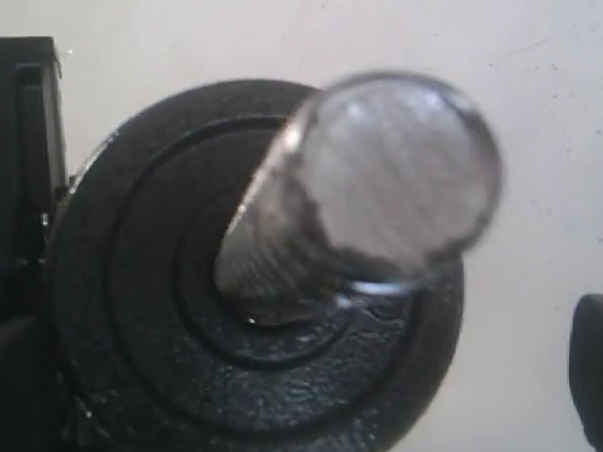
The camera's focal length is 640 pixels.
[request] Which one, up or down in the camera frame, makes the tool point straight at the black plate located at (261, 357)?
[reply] Up
